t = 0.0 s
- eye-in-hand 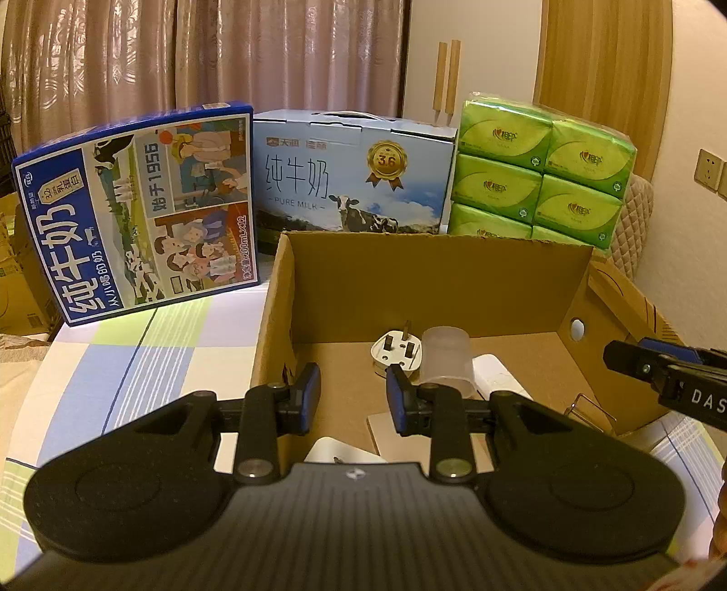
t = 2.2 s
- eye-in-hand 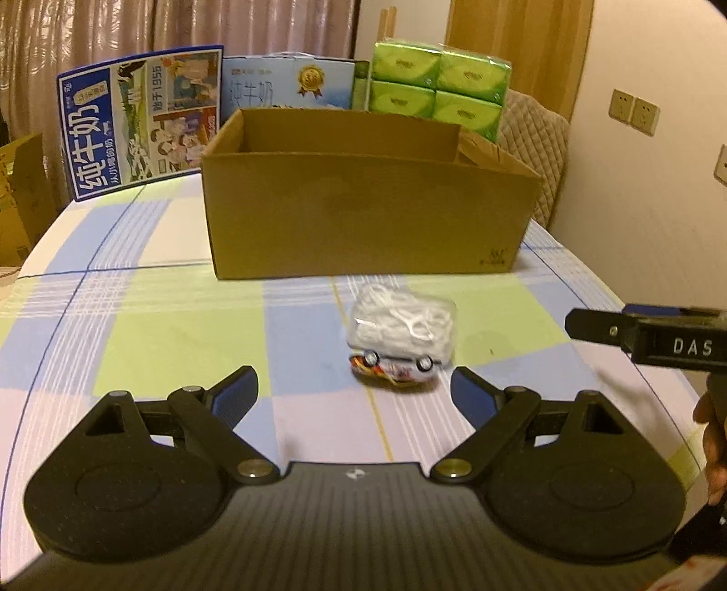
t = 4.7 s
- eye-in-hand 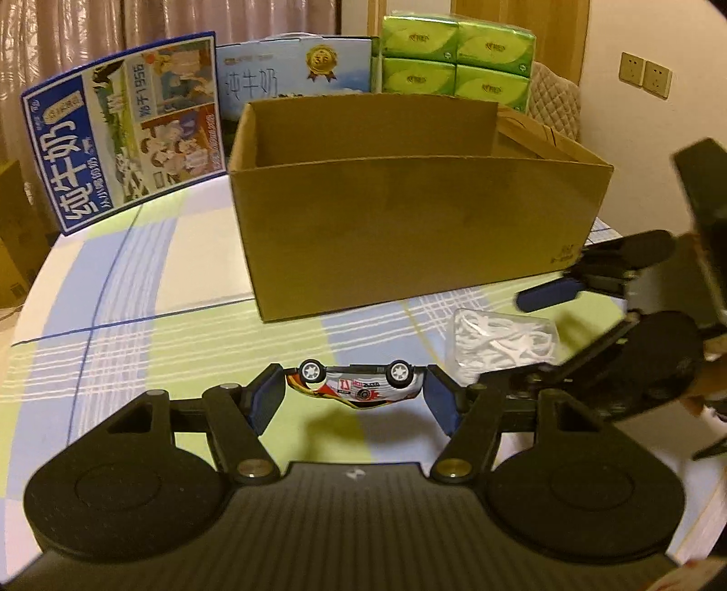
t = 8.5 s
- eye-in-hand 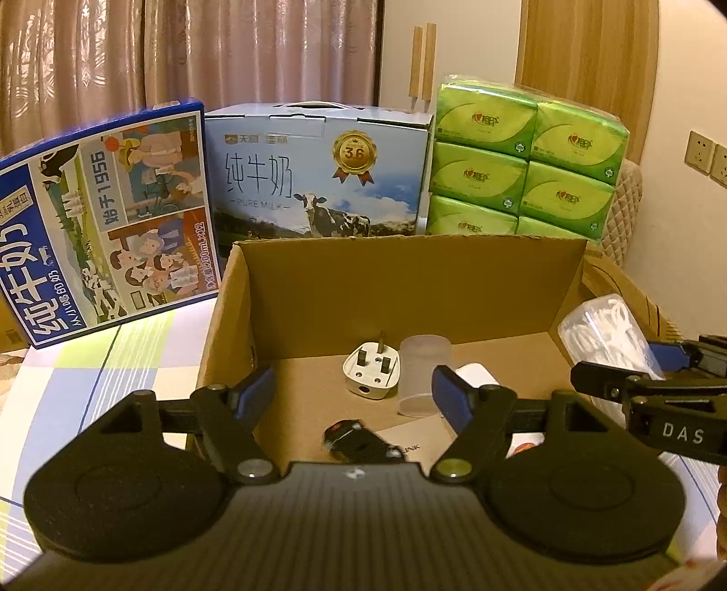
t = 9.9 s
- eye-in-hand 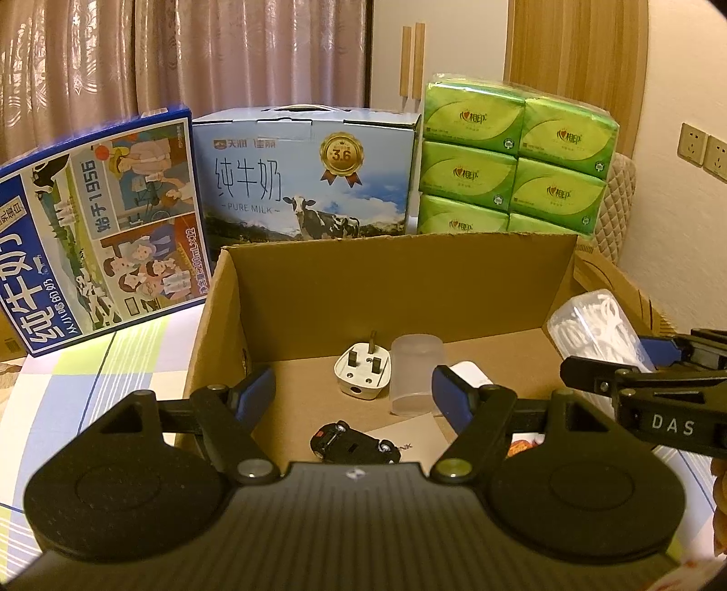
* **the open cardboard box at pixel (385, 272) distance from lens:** 10.7 in
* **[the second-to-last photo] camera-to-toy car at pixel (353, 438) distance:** 8.4 in
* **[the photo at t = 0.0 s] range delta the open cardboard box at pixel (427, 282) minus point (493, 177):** -5.0 in
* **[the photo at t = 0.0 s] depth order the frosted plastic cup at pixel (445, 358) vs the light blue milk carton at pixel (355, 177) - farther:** the light blue milk carton
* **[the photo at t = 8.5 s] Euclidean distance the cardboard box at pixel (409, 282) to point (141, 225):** 10.4 in
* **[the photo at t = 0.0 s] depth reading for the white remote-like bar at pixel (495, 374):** 12.0 in
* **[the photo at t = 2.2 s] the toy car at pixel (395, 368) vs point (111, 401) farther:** the toy car at pixel (395, 368)
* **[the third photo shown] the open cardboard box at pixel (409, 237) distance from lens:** 9.3 in
